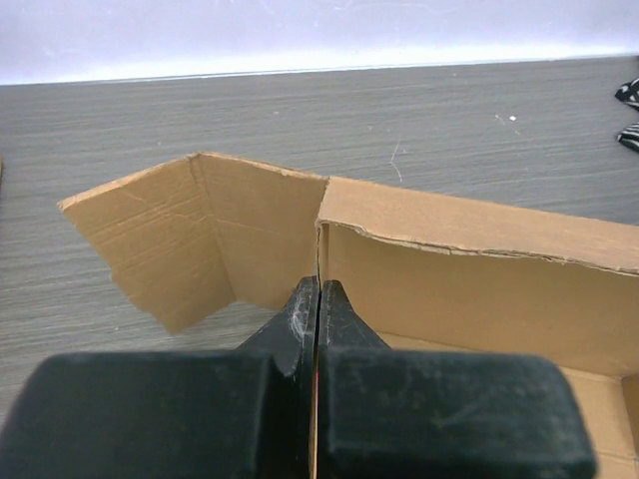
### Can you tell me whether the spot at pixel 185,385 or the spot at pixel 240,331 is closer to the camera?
spot at pixel 185,385

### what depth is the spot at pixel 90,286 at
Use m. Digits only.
0.33

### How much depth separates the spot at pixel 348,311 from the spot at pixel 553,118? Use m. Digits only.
0.37

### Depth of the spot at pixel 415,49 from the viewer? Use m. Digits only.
0.52

